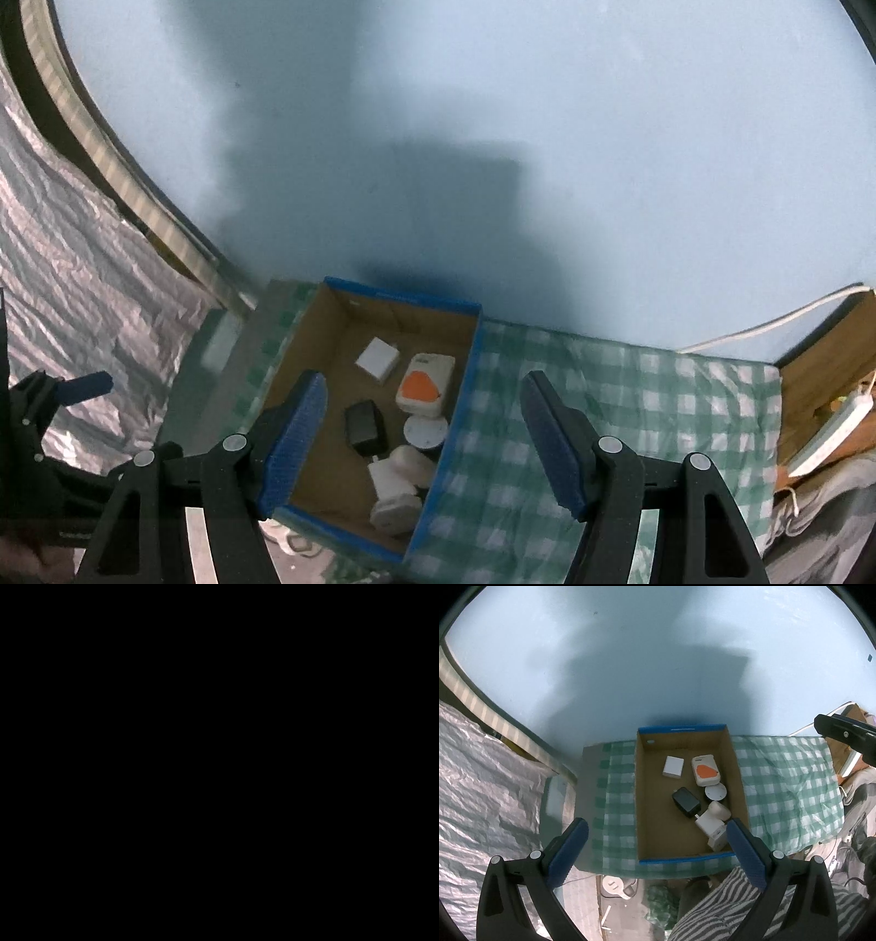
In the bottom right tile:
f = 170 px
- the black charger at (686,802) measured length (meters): 0.076
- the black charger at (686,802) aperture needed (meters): 0.048
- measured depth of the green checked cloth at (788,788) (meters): 0.417
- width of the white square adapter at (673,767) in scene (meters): 0.050
